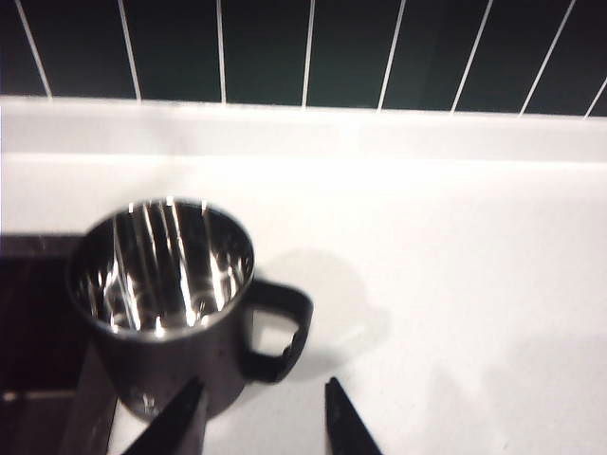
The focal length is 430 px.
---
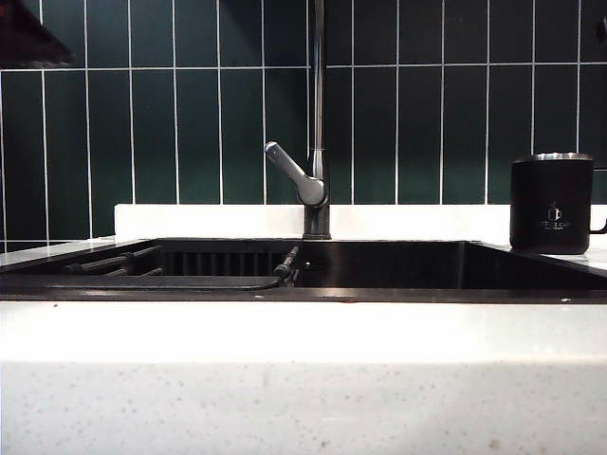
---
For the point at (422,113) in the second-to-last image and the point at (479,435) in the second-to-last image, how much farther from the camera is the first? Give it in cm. 17.3
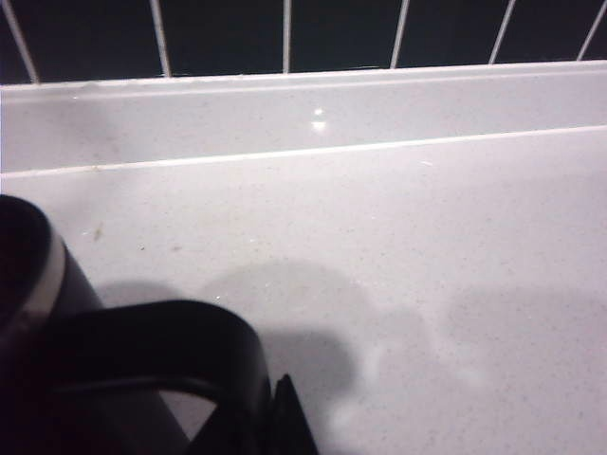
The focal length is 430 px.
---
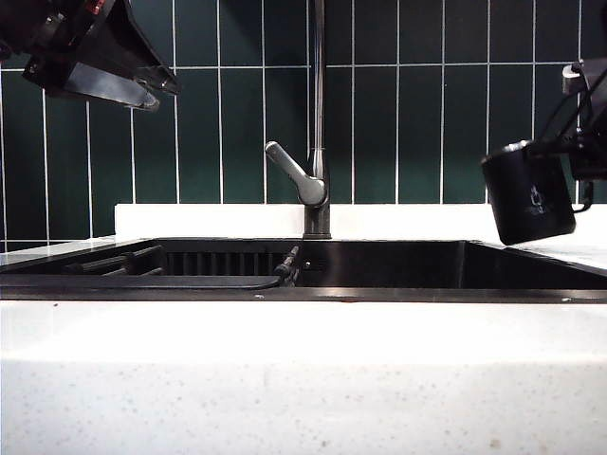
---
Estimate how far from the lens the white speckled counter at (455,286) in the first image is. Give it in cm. 35.2
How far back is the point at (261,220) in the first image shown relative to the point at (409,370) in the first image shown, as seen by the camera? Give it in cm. 9.1
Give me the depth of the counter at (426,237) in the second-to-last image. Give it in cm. 26.7
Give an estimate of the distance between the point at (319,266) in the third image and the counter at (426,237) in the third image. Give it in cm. 7.2
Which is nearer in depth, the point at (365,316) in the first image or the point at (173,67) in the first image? point at (365,316) in the first image
